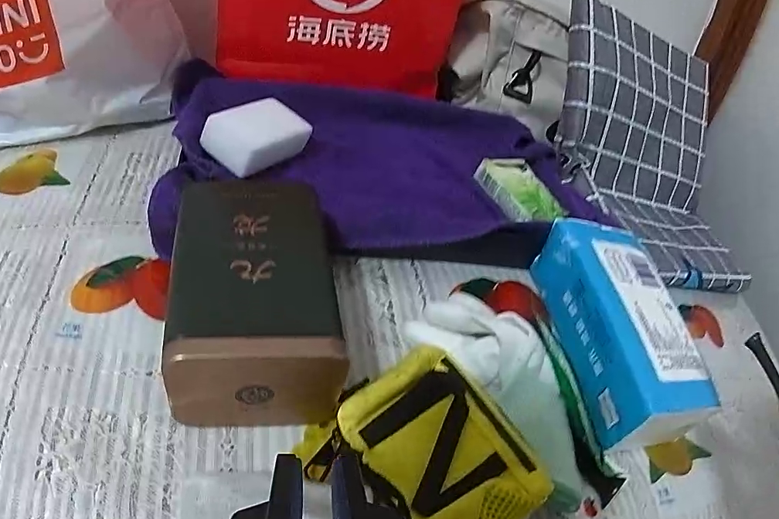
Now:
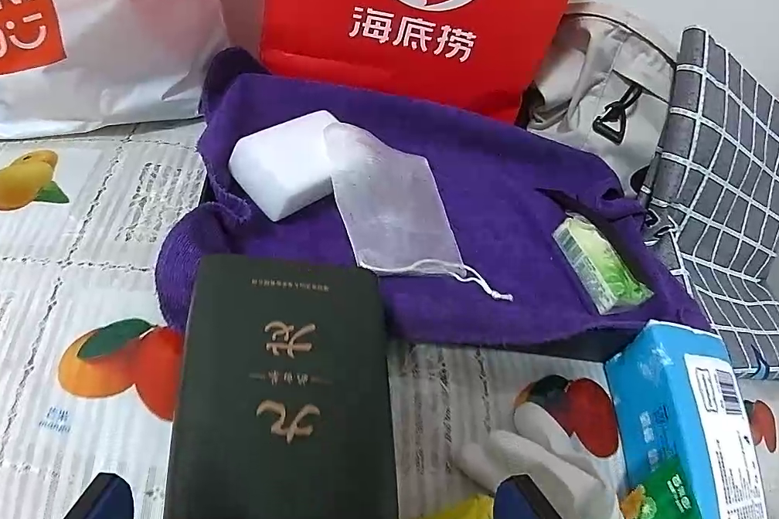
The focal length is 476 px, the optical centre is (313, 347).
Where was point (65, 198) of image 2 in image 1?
[66, 181]
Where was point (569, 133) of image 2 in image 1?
[485, 101]
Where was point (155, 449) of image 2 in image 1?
[153, 342]
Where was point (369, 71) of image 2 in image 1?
[305, 68]
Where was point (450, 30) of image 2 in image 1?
[368, 26]
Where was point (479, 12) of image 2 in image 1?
[390, 9]
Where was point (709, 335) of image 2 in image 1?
[618, 230]
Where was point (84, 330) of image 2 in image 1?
[90, 268]
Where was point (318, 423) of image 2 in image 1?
[275, 270]
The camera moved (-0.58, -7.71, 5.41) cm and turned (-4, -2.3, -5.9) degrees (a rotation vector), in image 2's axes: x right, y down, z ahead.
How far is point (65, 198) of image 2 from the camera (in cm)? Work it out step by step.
Same point in image 1: (66, 181)
Lens distortion: too large to triangulate
Estimated depth: about 27.3 cm
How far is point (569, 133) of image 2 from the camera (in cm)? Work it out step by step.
Same point in image 1: (485, 101)
Lens distortion: too large to triangulate
Estimated depth: about 35.9 cm
